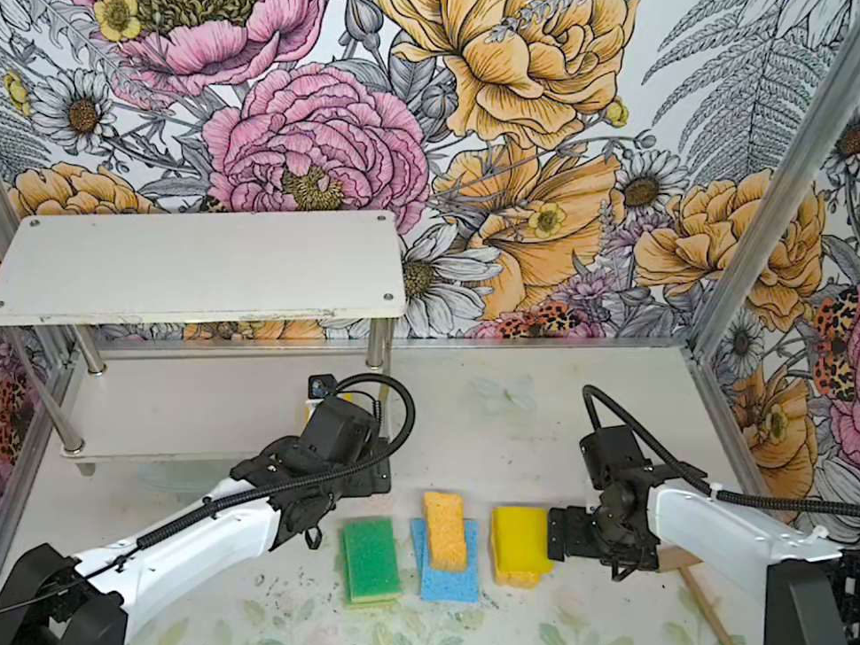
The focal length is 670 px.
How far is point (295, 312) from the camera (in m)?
0.80
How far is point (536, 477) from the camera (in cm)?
106.7
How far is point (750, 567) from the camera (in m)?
0.54
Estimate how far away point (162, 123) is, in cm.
97.0
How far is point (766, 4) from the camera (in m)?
0.86
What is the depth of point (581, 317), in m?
1.26
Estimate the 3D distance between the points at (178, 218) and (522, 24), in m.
0.57
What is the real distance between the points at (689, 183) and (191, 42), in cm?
76.6
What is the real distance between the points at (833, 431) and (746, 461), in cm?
20.0
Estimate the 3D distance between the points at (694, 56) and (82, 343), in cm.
97.2
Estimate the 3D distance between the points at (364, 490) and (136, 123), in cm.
62.5
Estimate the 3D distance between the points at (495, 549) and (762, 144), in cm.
72.1
